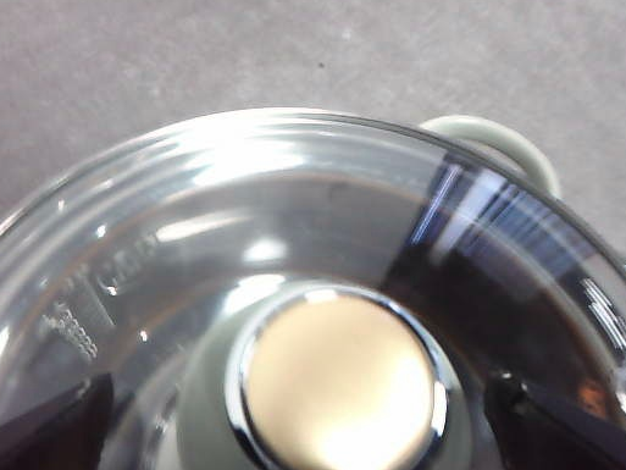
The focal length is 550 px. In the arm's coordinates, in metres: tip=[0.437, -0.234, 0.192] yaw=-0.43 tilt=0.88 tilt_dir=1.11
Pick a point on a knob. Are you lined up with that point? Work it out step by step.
Knob: pixel (334, 412)
Spot straight below the gripper: (301, 388)
Error right in the image ≈ 0.007 m
Error up in the image ≈ -0.010 m
Image right, in the arm's axes = (cos(yaw), sin(yaw)) = (cos(-0.43), sin(-0.43)) = (0.909, -0.417)
Image up, in the arm's axes = (-sin(yaw), cos(yaw)) = (0.417, 0.909)
Move = error right * image right + error up * image up = 0.007 * (0.909, -0.417) + (-0.010) * (0.417, 0.909) = (0.002, -0.012) m
New position = tip + move = (0.437, -0.234) + (0.002, -0.012) = (0.439, -0.246) m
Length of the move = sqrt(0.002^2 + (-0.012)^2) = 0.012 m
Lined up (within 0.02 m)? 0.012 < 0.02, so yes
